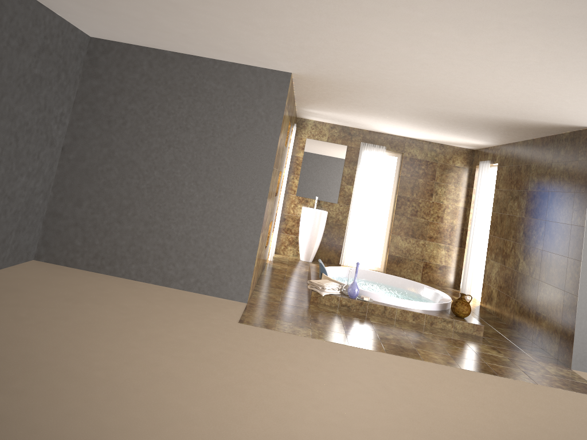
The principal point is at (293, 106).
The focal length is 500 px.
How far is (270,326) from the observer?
14.9ft

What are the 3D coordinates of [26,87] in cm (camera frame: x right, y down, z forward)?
(-247, -17, 458)

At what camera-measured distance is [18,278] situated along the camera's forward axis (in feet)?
14.9

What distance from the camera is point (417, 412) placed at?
328cm

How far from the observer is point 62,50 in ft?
16.7

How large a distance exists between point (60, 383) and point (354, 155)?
689 centimetres

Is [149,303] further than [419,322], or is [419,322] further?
[419,322]

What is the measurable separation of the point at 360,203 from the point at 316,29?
19.1 ft

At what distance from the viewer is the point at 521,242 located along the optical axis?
6.60m

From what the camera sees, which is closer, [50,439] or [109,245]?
[50,439]

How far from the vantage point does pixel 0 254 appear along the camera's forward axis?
4.66 meters

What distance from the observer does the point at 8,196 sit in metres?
4.63

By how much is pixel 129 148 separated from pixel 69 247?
3.98ft

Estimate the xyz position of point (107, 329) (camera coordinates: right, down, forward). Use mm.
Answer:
(-1387, 1669, 3695)

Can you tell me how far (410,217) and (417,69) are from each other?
207 inches

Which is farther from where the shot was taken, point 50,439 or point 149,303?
point 149,303

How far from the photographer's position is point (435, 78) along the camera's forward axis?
4580 millimetres

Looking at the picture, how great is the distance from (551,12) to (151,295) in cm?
419

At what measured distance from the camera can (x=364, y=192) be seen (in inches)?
356

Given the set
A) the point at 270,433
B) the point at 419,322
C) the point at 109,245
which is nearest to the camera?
the point at 270,433

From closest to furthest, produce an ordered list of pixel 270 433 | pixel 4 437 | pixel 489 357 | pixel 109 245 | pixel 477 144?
pixel 4 437 → pixel 270 433 → pixel 489 357 → pixel 109 245 → pixel 477 144

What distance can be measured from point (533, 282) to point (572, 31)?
14.1ft

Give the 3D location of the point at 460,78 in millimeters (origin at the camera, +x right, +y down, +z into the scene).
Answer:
(1486, -249, 4422)
